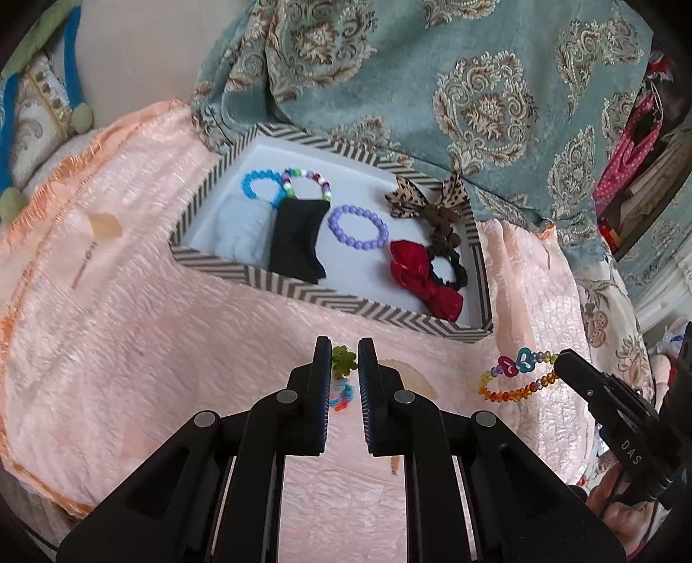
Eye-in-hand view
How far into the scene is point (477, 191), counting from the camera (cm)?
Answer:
Approx. 41.9 cm
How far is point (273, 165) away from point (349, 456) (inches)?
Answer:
Approx. 13.5 in
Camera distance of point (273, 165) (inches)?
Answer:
Approx. 12.8 in
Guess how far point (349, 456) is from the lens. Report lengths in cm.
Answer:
Approx. 18.0 cm
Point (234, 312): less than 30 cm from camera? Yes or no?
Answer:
Yes
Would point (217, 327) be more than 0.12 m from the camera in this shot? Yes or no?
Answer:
Yes
